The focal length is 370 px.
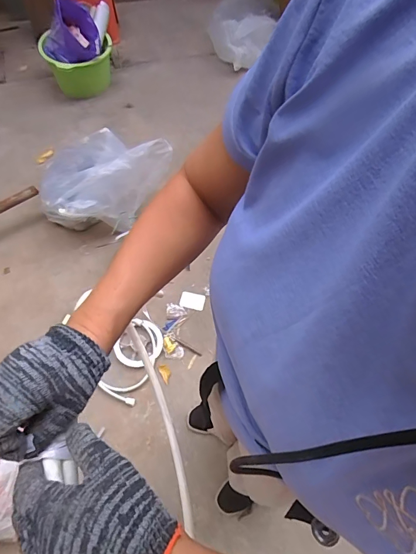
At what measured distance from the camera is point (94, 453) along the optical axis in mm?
297

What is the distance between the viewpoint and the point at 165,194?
39.1 cm

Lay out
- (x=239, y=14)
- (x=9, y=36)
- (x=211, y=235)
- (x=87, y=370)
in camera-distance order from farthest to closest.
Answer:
(x=239, y=14), (x=9, y=36), (x=211, y=235), (x=87, y=370)

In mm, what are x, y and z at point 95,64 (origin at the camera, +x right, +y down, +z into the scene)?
(-556, -1056, 1835)

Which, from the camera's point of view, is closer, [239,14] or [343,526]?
[343,526]

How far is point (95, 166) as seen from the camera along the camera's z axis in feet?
4.633

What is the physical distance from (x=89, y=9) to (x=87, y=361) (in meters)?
2.157

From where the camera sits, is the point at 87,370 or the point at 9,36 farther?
the point at 9,36

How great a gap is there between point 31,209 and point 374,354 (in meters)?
1.510

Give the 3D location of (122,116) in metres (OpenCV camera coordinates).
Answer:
(-0.437, -0.819, 1.886)

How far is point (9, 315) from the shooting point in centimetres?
135.0

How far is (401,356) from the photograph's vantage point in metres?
0.175

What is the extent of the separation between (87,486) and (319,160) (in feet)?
0.921

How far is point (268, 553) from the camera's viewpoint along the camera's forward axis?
104.6 centimetres

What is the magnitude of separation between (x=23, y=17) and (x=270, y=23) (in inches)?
55.23

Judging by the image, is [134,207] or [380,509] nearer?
[380,509]

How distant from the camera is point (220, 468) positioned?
3.712ft

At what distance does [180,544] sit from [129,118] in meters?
1.948

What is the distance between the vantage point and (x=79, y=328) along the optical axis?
34.5 centimetres

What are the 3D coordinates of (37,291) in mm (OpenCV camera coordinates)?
(-637, 54, 1380)

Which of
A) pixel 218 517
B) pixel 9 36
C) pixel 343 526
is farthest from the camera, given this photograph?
pixel 9 36

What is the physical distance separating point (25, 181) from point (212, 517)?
1477 mm

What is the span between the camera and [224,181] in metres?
0.410
